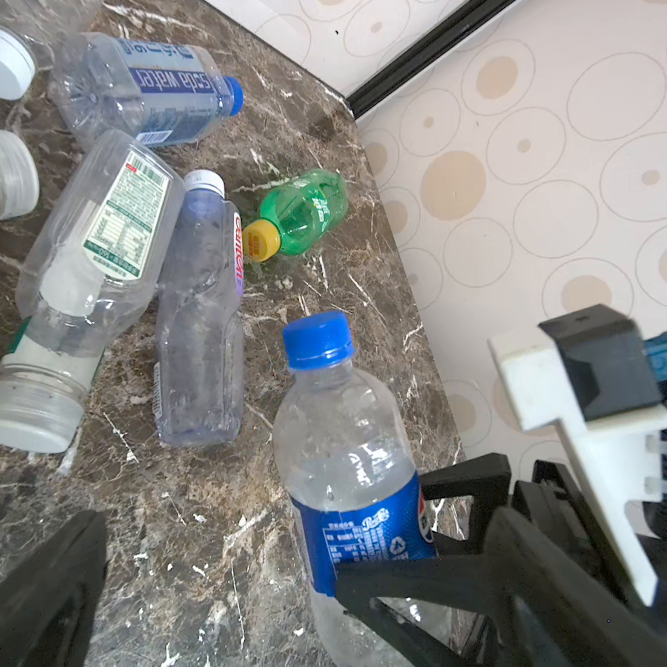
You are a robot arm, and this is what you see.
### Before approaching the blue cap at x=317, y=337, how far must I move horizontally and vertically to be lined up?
0.011 m to the right / 0.001 m up

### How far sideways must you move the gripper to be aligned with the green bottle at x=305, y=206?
0.015 m to the right

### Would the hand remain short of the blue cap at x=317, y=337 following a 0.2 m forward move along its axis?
No

